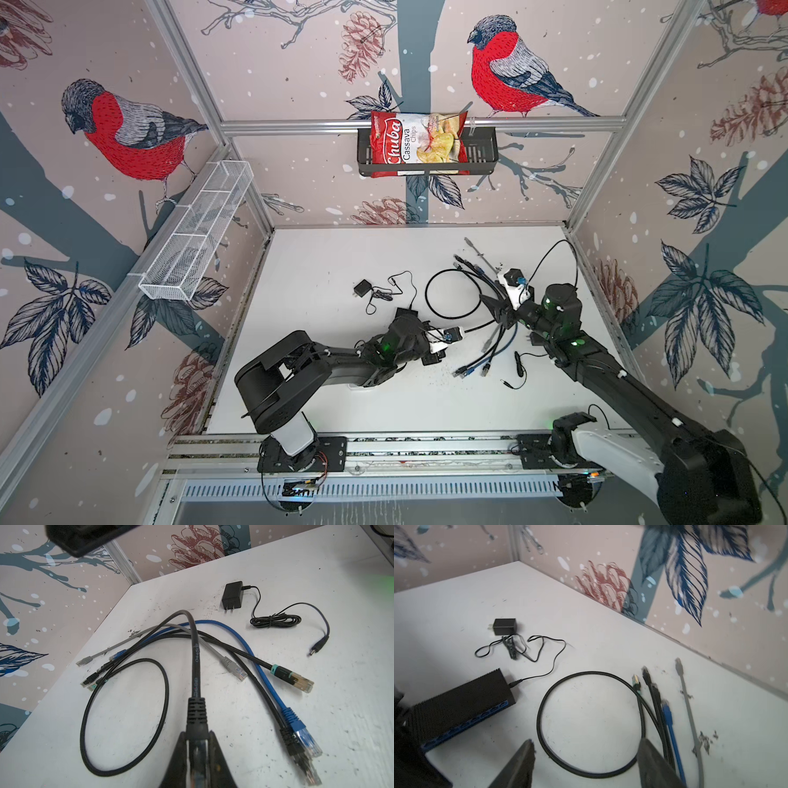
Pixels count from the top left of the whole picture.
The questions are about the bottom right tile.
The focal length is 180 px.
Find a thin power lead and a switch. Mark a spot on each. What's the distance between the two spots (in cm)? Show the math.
Thin power lead: pixel (554, 664), depth ≈ 38.8 cm
Switch: pixel (464, 703), depth ≈ 28.6 cm
Gap across the image ≈ 13.3 cm
Depth gap = 38.8 - 28.6 = 10.2 cm
Distance = √(gap across the image² + depth gap²) = √(13.3² + 10.2²) = 16.8 cm
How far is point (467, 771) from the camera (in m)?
0.25
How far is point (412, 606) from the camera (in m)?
0.49
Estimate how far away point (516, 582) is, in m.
0.64
